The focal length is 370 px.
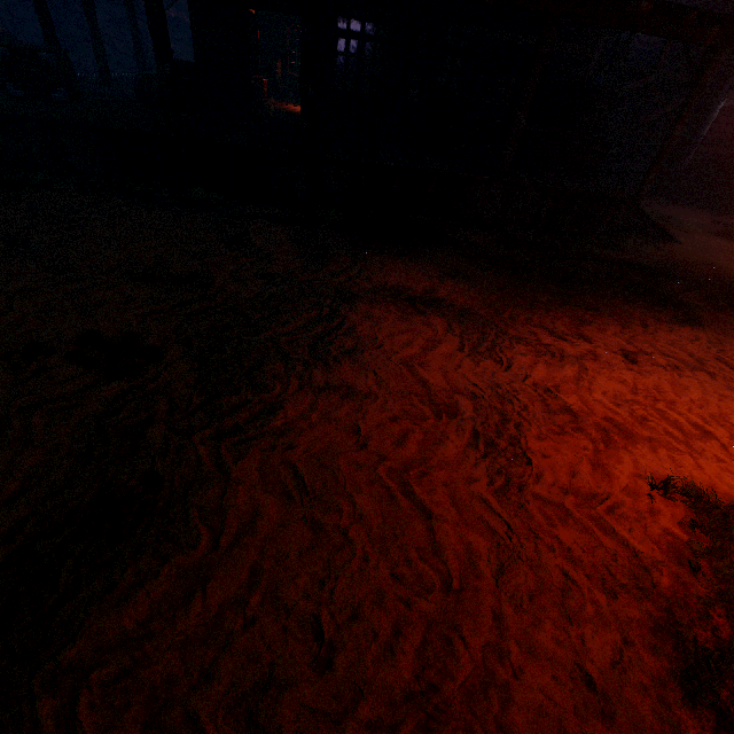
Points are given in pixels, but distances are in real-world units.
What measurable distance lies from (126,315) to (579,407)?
15.3 ft

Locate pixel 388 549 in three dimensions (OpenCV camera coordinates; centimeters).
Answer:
(13, 114, 229)

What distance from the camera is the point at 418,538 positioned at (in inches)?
93.0

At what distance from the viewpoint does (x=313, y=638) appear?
1.89 meters

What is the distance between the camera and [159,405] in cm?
295

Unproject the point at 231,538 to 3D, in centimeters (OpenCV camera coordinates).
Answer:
(-82, 104, 222)

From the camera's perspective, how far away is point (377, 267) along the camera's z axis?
5613 millimetres

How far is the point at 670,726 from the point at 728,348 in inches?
203

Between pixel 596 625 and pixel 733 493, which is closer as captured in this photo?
pixel 596 625

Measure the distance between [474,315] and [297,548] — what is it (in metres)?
3.64

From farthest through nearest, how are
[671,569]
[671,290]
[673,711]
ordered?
[671,290]
[671,569]
[673,711]

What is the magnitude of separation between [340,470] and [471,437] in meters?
1.19

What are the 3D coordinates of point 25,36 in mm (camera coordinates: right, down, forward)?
(-14476, -14038, 15570)

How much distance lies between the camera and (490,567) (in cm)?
228

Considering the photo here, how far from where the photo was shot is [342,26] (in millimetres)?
14641

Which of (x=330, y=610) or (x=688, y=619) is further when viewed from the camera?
(x=688, y=619)

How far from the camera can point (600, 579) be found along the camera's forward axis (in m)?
2.32

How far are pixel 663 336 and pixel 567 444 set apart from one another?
10.3 feet

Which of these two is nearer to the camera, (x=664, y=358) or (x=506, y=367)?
(x=506, y=367)

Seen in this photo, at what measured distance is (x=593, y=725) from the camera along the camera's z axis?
5.70 ft

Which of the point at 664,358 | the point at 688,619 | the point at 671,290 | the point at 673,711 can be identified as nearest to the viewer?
the point at 673,711

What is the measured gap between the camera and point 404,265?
19.1 ft

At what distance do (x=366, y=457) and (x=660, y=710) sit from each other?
2036 millimetres
